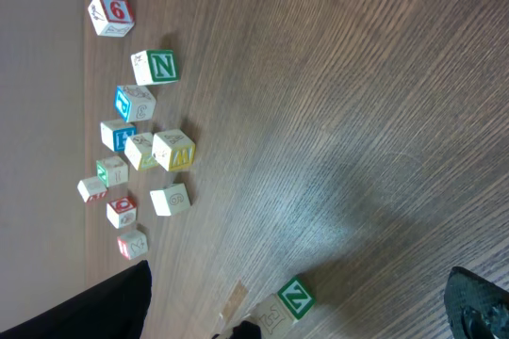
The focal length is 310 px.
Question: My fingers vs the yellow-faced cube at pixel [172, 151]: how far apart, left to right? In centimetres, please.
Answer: The left/right displacement of the yellow-faced cube at pixel [172, 151] relative to the tool tip is 12.7 cm left.

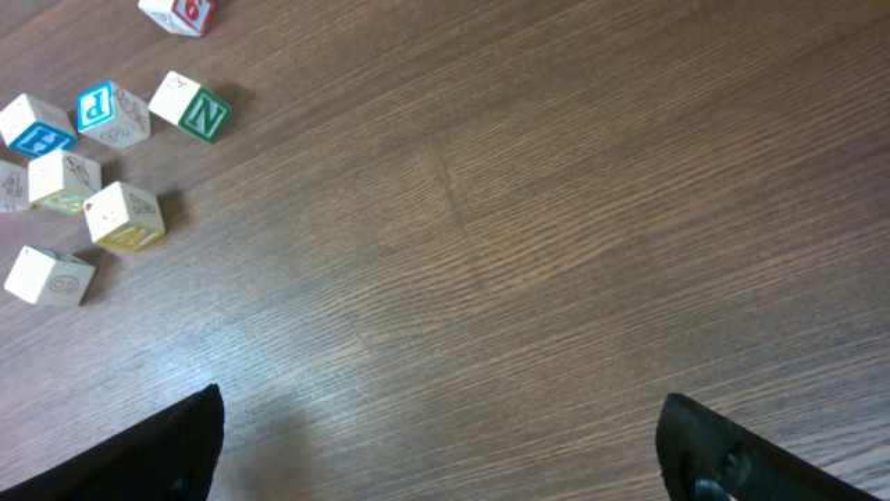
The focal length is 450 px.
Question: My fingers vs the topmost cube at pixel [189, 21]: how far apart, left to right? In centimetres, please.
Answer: The left/right displacement of the topmost cube at pixel [189, 21] relative to the tool tip is 18.3 cm left.

